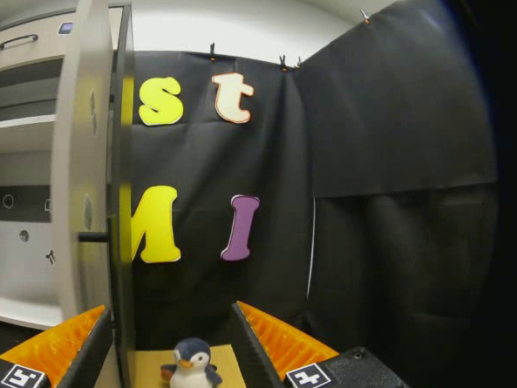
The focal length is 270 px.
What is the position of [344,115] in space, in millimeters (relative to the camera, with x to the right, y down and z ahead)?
(421, -396, 1084)

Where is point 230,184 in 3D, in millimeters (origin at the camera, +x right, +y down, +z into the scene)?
(-119, -46, 1129)

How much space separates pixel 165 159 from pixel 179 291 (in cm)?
62.5

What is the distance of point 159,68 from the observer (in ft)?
3.397

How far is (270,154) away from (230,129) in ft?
0.748

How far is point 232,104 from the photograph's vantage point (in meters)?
1.169

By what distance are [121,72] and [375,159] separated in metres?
0.916

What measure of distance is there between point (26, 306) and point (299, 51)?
1.898 metres

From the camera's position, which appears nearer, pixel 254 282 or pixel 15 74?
pixel 15 74

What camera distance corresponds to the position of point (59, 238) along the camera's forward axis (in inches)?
6.50

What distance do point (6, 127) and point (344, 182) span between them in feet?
3.887

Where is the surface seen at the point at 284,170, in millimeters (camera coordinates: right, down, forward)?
(130, -126, 1253)

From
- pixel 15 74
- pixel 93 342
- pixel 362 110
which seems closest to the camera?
pixel 93 342

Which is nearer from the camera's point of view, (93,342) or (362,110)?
(93,342)

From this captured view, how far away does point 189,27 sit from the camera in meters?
1.138

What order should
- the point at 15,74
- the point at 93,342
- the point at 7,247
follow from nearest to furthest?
the point at 93,342 → the point at 15,74 → the point at 7,247

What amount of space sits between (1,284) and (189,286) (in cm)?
74.9

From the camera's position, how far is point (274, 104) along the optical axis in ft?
4.097

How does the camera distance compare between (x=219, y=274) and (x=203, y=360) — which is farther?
(x=219, y=274)

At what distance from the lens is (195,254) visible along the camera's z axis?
1.039 meters

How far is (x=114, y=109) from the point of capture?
38.5 cm

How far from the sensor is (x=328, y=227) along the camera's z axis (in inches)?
47.98

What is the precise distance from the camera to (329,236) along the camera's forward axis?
1212mm
